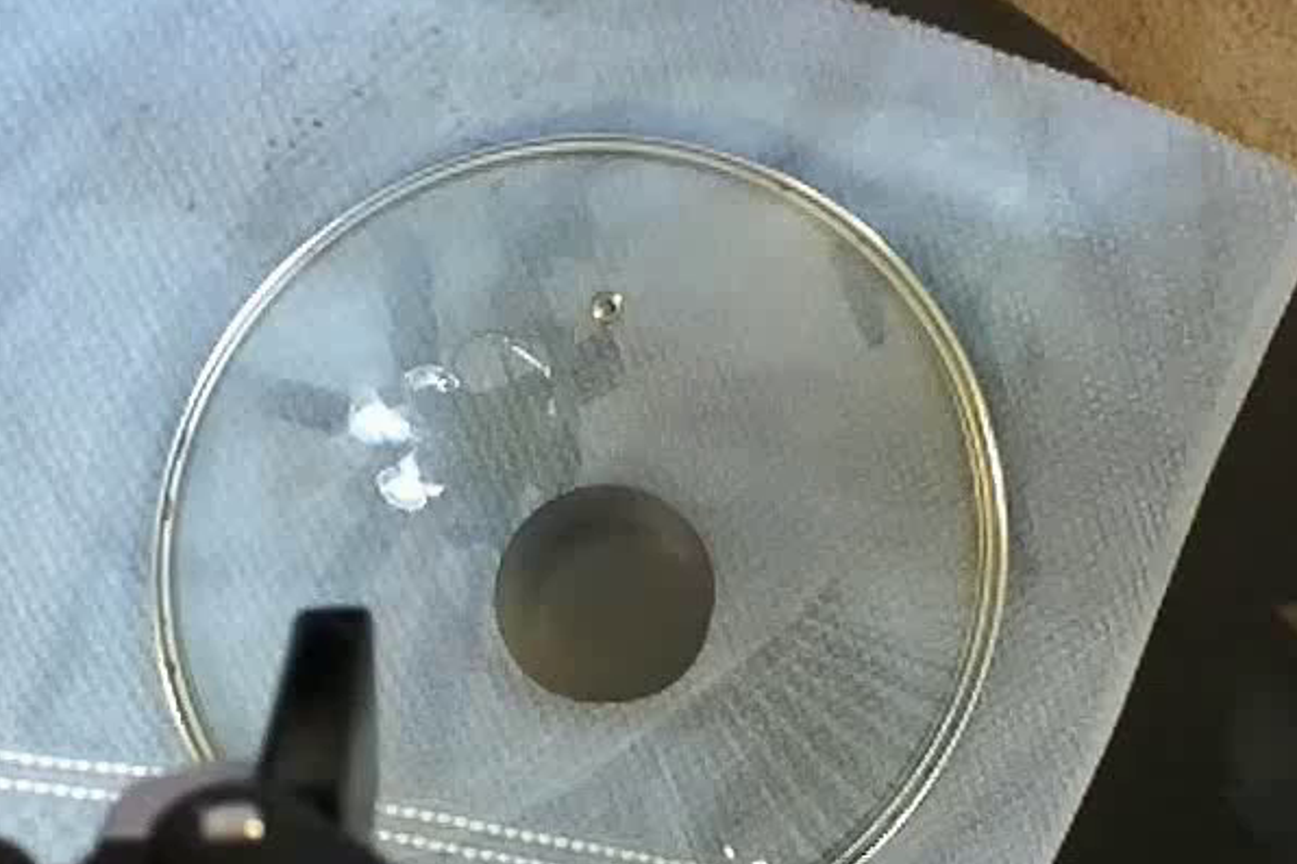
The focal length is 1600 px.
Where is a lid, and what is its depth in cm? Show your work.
Location: (586, 423)
Opposite edges: (218, 346), (973, 694)
Size in pixels = √((973 - 218)² + (694 - 346)²) = 831 px
True size ≈ 26.4 cm
Distance from the camera = focal length × true size / size in pixels = 1600 × 26.4 / 831 = 50.8 cm
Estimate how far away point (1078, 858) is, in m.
0.541
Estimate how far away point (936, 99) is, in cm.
48.6
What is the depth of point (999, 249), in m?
0.495
